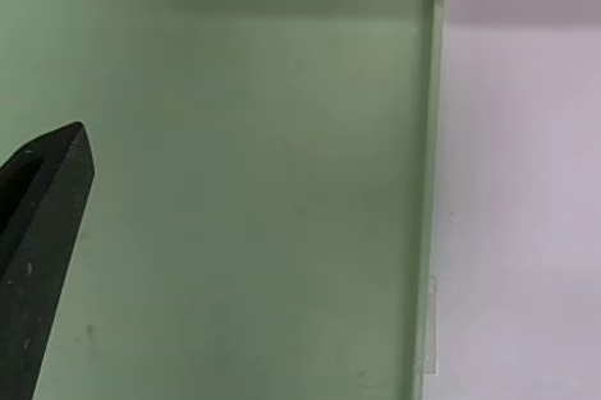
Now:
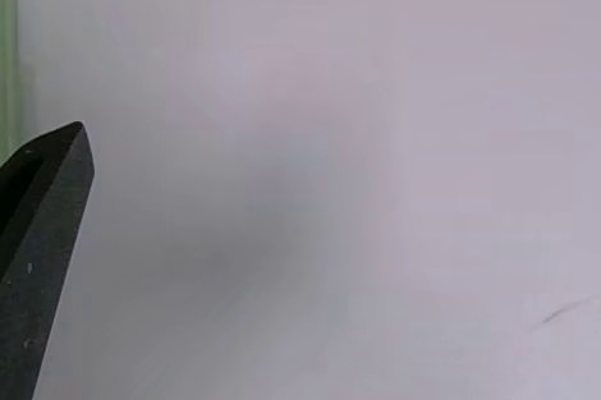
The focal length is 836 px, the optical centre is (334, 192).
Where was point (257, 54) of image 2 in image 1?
out of view
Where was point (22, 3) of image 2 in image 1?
[439, 188]
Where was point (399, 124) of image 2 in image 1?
out of view
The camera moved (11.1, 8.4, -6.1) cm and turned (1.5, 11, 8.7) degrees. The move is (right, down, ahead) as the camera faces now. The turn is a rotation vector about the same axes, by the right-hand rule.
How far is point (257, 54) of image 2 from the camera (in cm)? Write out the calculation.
In image 1: out of view, so can't triangulate
Depth ≈ 34.5 cm
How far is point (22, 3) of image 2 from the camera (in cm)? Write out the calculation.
In image 1: (439, 188)
Lens distortion: small
Without the rotation = (439, 188) rotated by (-1.5, -11, -8.7) degrees = (278, 206)
Parallax in x = 278 - 22 = 256 px
Pixels from centre = 278 - 334 = -56 px
Depth = (focal length * move right - pixels from centre * move ahead) / parallax = (836 * 11.1 - (-56) * (-6.1)) / 256 = (9279.6 - 341.6) / 256 = 8938 / 256 = 34.9 cm
